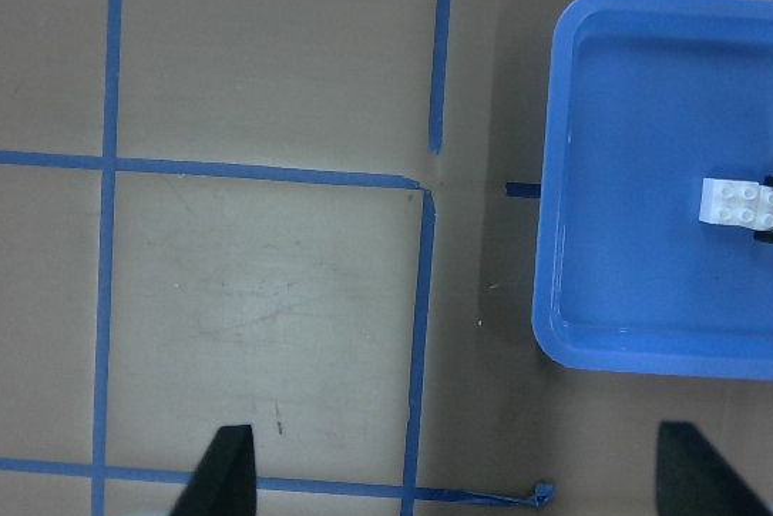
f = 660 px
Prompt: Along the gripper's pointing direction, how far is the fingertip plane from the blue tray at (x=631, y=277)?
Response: Approx. 33.6 centimetres.

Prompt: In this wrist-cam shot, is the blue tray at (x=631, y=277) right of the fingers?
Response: Yes.

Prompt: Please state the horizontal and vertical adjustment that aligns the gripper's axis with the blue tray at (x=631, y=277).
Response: Right 15.3 centimetres, then down 4.3 centimetres.

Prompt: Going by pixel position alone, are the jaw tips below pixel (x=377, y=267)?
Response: Yes.

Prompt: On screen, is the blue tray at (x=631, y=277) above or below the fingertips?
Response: Above.

